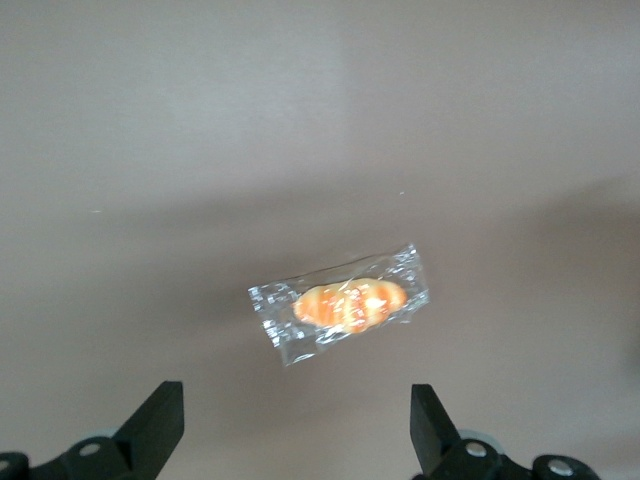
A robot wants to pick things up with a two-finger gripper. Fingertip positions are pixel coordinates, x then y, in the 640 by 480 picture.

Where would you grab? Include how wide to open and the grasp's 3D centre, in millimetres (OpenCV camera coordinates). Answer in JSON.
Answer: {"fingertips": [[360, 334], [367, 268]], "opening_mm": 86, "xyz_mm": [51, 70, 481]}

